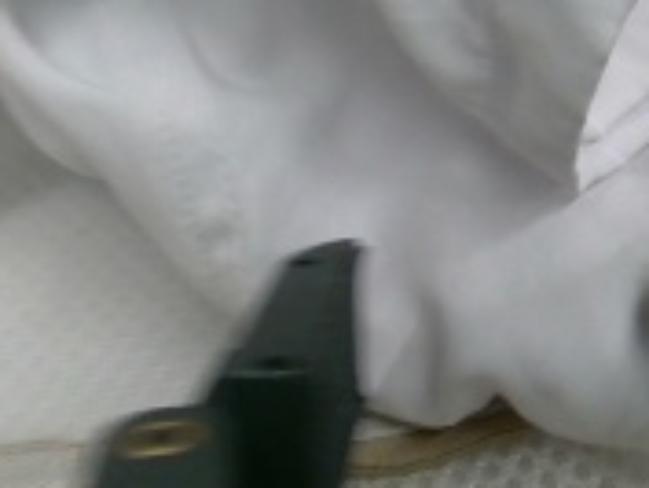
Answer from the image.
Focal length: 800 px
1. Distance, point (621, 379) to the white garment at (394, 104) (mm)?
around 50 mm
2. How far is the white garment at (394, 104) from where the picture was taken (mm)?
around 114 mm
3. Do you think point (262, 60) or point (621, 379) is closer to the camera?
point (621, 379)
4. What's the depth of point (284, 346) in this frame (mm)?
around 80 mm
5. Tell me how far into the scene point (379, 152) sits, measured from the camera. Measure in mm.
around 113 mm
